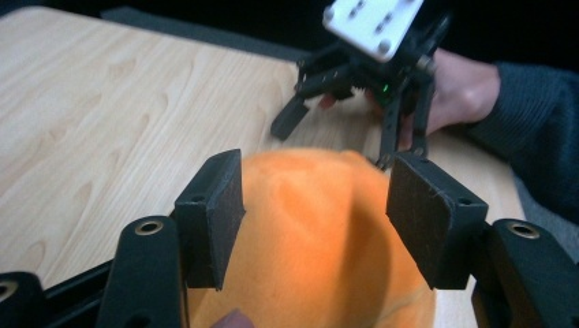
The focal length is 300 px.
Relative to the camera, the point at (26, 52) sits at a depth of 325 mm.
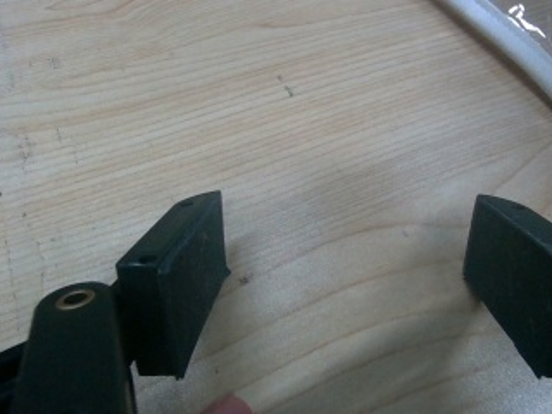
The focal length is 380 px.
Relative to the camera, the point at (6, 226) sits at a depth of 122 mm.
